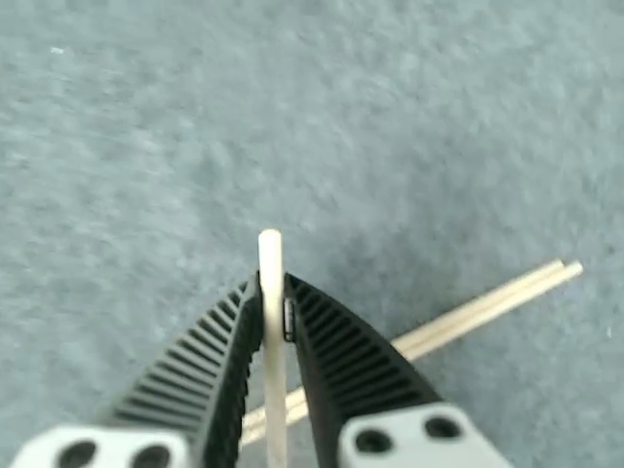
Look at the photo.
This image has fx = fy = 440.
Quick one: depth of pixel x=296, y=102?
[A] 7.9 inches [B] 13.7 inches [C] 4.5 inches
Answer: [A]
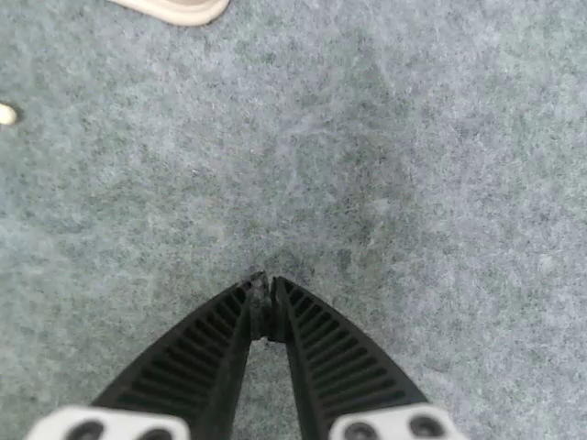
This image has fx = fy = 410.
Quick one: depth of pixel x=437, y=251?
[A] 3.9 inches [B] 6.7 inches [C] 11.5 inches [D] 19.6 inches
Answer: [B]
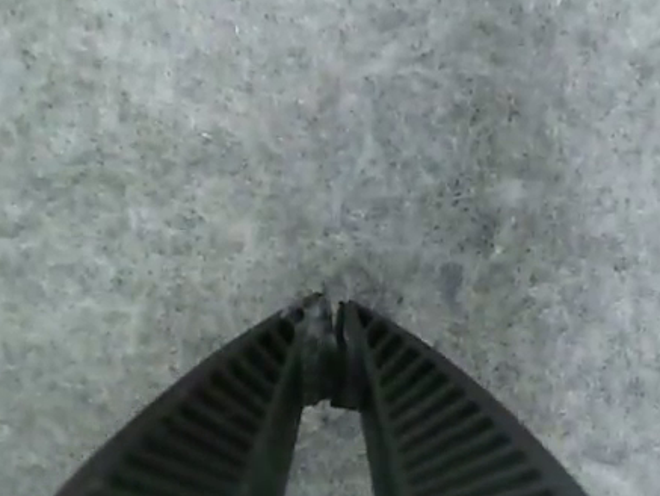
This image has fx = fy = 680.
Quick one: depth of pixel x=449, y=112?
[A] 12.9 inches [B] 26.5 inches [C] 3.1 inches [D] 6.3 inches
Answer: [D]
